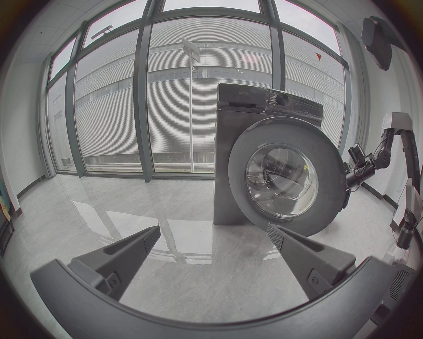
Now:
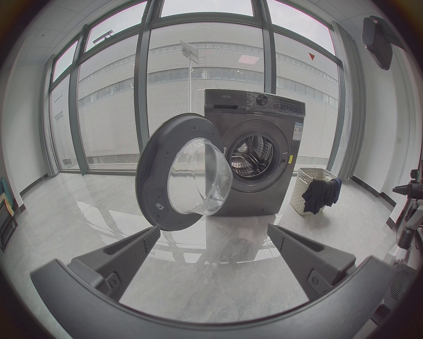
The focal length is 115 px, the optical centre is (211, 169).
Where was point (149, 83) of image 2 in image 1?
[149, 82]
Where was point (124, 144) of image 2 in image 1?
[122, 144]
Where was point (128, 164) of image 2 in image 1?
[128, 165]
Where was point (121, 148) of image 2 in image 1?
[120, 149]
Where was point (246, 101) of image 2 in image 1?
[265, 100]
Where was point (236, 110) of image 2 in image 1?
[254, 109]
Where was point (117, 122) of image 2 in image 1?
[115, 121]
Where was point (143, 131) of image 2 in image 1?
[143, 131]
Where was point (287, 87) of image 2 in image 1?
[295, 87]
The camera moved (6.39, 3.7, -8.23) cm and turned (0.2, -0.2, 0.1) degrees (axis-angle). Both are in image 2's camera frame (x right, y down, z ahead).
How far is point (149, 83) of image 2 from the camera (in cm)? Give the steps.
Match in image 1: (149, 82)
Lens distortion: too large to triangulate
Estimated depth ≈ 106.3 cm
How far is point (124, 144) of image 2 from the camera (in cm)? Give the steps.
Match in image 1: (122, 144)
Lens distortion: too large to triangulate
Estimated depth ≈ 134.2 cm
